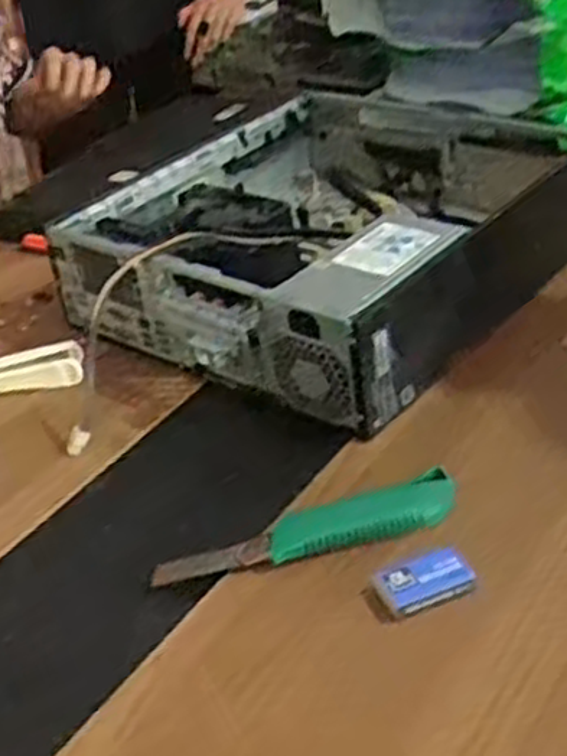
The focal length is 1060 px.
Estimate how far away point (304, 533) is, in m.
0.679
